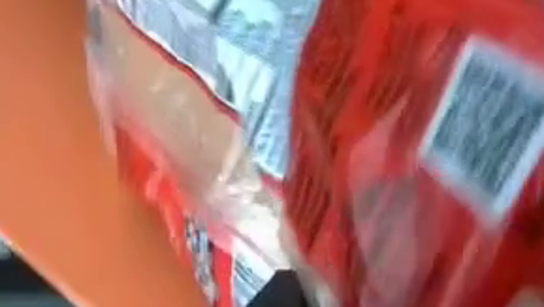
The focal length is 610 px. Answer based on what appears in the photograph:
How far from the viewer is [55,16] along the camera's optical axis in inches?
9.55

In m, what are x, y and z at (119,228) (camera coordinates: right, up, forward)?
(-0.051, -0.025, 0.203)

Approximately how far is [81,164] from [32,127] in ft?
0.082

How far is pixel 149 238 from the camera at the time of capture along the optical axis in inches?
7.88

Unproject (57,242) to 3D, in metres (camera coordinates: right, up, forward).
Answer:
(-0.070, -0.029, 0.197)

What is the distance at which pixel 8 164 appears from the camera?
221mm

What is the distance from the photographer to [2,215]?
0.205 m

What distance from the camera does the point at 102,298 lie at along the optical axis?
0.180 m

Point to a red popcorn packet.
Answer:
(471, 185)

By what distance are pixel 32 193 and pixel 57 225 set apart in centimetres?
1.9

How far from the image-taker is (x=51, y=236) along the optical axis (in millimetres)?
199

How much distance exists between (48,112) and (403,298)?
19.3 cm

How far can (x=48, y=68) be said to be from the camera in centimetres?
24.1

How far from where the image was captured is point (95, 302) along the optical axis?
17.8cm
